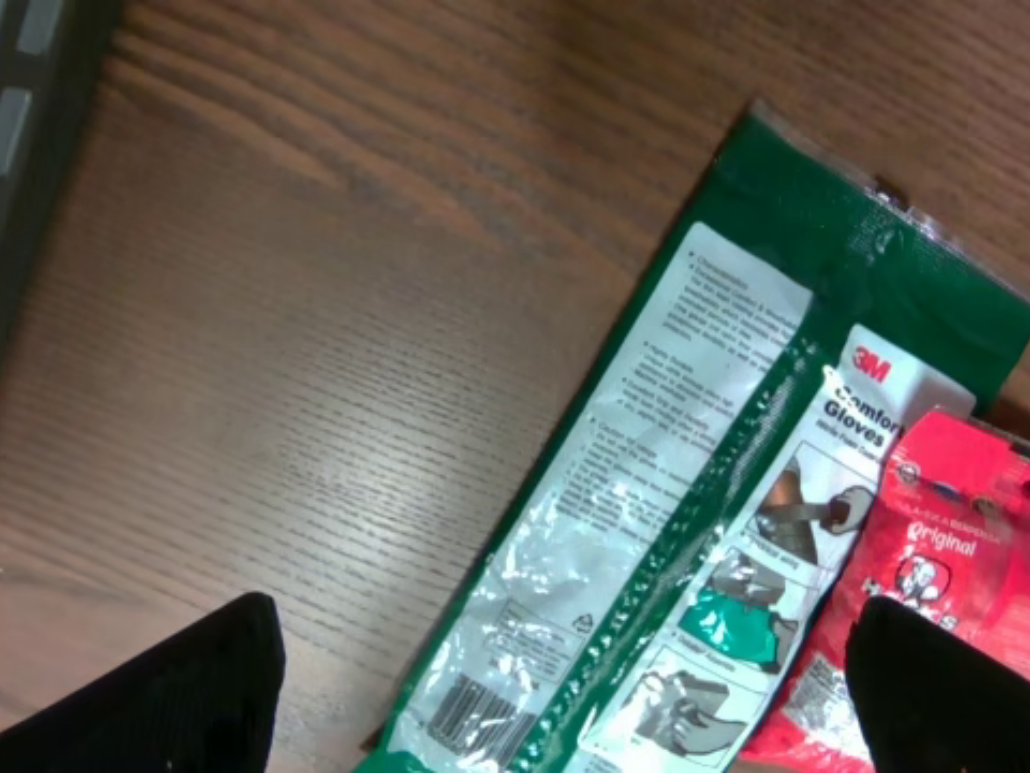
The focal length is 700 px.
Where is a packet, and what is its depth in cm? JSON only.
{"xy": [810, 325], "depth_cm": 25.0}
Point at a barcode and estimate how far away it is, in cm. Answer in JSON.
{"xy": [477, 726], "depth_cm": 27.9}
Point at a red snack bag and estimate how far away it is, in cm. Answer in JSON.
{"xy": [1001, 544], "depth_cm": 24.9}
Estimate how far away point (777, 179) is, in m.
0.25
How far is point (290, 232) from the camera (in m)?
0.25
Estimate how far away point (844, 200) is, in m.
0.25
